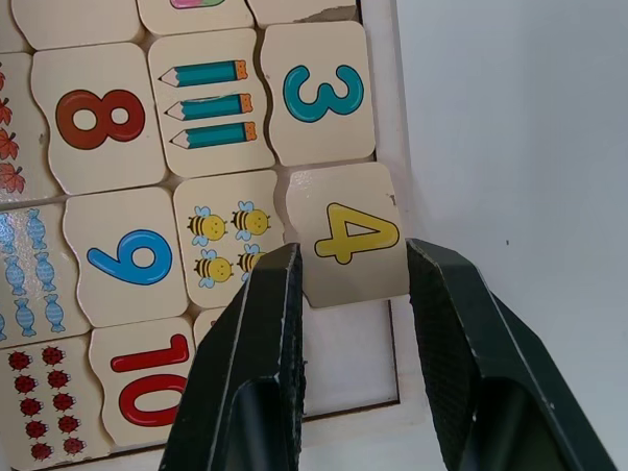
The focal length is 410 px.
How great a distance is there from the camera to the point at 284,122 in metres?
0.106

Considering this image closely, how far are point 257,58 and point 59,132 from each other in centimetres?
5.2

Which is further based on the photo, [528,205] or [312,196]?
[528,205]

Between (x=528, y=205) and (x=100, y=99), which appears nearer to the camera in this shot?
(x=100, y=99)

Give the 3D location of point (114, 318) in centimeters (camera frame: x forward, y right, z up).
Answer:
(11.0, -5.4, -2.2)

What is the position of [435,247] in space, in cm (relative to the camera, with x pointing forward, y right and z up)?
(9.5, 2.8, -0.3)

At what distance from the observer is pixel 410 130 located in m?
0.115

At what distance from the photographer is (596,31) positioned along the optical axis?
117 mm

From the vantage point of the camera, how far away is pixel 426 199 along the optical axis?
0.120 metres

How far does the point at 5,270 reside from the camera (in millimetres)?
105

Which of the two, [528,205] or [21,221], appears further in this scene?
[528,205]

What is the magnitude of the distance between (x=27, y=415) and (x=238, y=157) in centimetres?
9.2

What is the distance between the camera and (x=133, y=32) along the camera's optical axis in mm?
98

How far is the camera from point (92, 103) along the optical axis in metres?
0.100

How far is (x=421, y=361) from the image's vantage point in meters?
0.094

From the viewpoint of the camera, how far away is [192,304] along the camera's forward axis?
0.113 m

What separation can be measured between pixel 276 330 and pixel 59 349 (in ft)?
0.253

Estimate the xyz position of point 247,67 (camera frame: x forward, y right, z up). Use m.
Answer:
(0.102, -0.017, 0.042)

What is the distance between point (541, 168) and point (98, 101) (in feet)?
0.410
